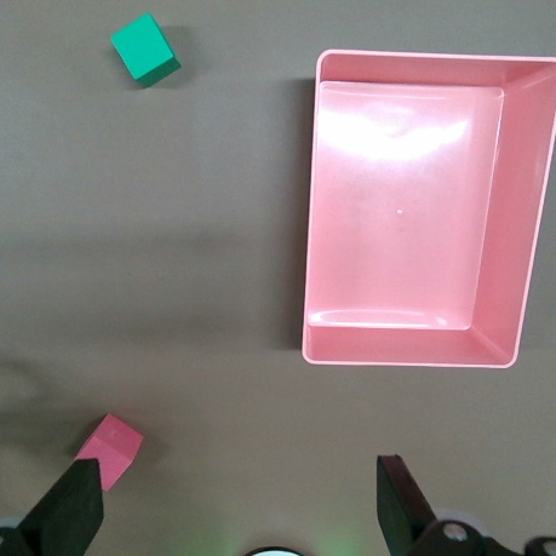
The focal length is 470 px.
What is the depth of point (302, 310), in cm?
61.1
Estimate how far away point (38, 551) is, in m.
0.111
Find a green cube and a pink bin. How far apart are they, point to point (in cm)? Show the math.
Green cube: at (144, 51), depth ≈ 48.5 cm
Pink bin: at (433, 144), depth ≈ 55.8 cm
Gap in the image plane ≈ 33.4 cm
Depth gap = 55.8 − 48.5 = 7.3 cm
Distance = √(gap in the image plane² + depth gap²) = √(33.4² + 7.3²) = 34.2 cm
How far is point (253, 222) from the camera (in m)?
0.581
